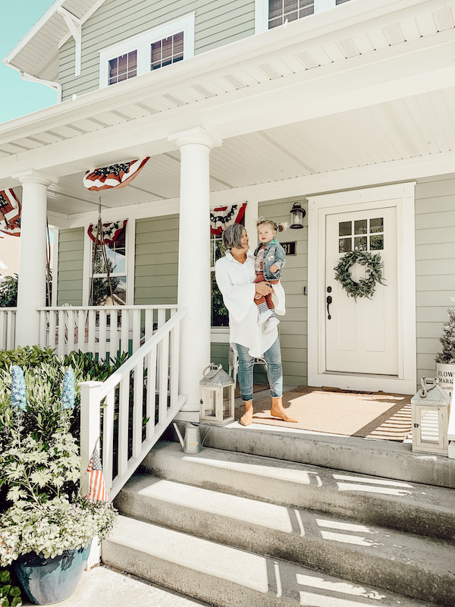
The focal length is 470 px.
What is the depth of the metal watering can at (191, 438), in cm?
322.7
